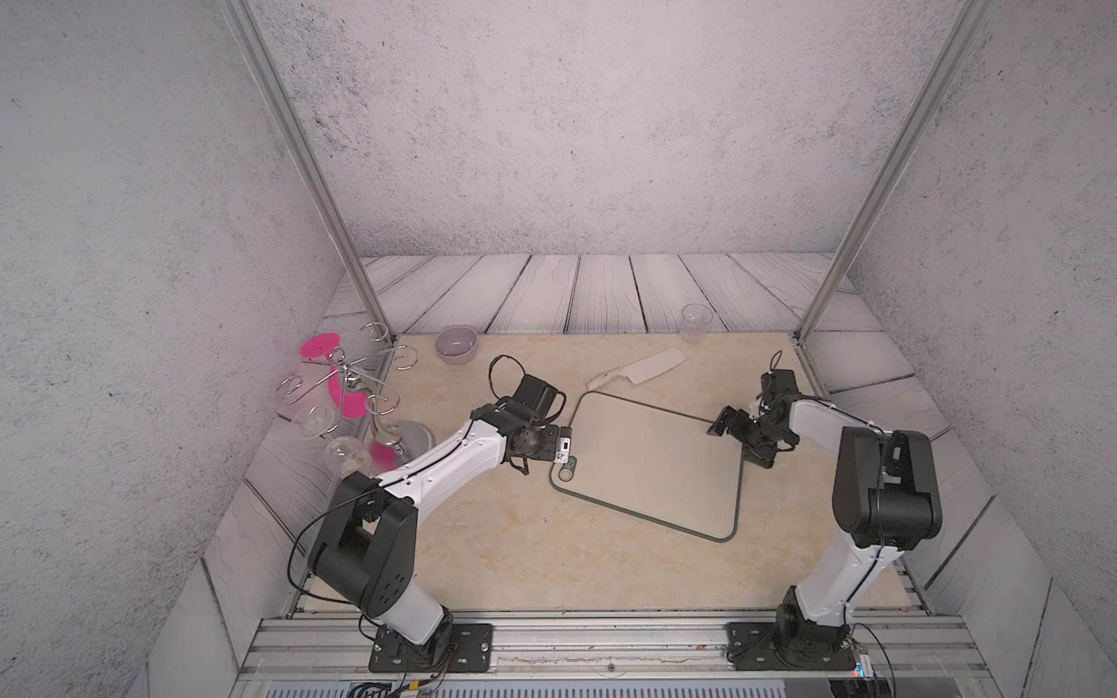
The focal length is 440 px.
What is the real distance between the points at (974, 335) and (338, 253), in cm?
128.1
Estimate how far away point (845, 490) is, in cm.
52.9
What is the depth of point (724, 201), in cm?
98.0
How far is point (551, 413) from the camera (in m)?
1.069
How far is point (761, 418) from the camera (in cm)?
84.7
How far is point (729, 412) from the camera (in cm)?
92.9
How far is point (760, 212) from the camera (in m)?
0.997
